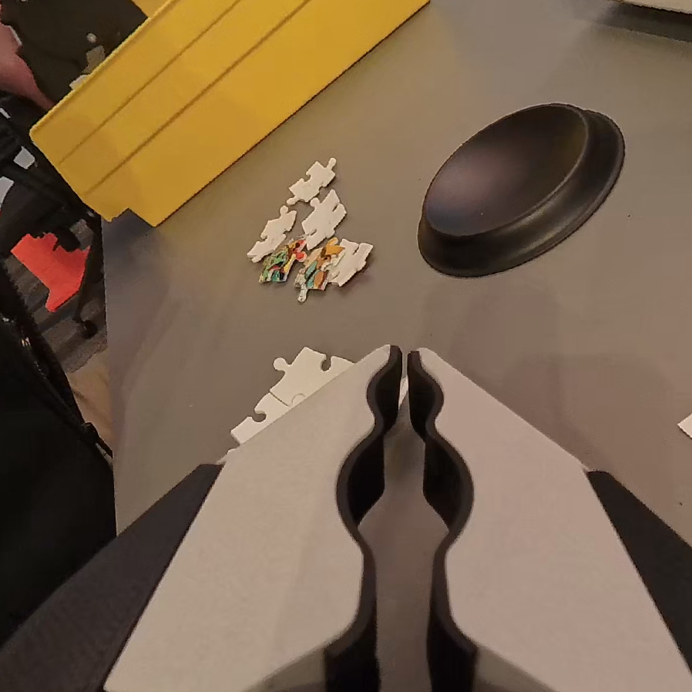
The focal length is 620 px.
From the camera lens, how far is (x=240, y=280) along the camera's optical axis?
0.37 meters

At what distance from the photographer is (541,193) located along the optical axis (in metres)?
0.23

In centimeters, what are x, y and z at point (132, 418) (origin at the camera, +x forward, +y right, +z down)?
(35.0, -11.4, 4.3)

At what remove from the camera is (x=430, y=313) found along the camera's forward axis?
9.84 inches

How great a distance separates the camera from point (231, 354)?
0.33m

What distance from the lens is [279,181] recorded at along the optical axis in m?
0.42

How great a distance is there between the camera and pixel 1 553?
257mm

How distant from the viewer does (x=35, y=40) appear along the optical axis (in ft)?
1.50

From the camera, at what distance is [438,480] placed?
101 mm

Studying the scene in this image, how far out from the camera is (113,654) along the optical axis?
6.7 cm

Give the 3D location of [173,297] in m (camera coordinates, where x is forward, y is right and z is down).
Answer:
(0.415, -0.106, -0.027)
